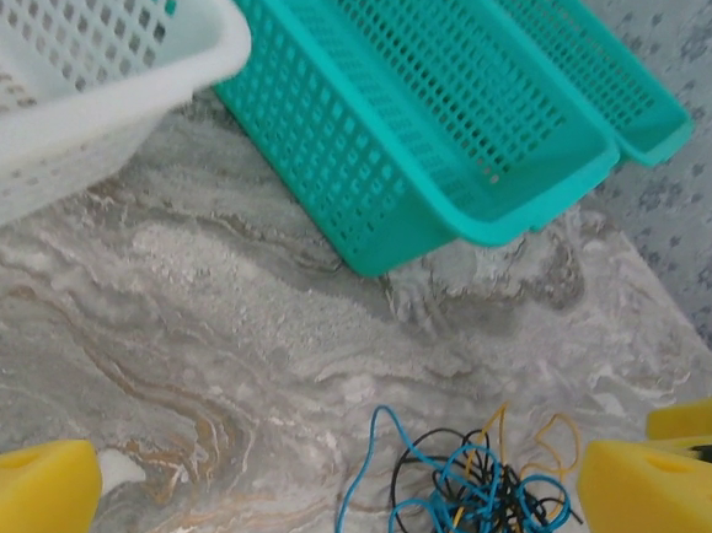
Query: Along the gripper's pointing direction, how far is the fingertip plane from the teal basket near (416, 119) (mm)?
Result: 409 mm forward.
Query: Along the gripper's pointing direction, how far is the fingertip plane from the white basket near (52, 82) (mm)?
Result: 218 mm forward.
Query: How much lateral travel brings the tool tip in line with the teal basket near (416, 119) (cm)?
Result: My estimate is 7.4 cm to the right.
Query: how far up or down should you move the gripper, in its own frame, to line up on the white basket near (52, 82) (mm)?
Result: It's 60 mm up.
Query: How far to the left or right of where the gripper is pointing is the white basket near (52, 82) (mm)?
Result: I'd say 159 mm to the left.
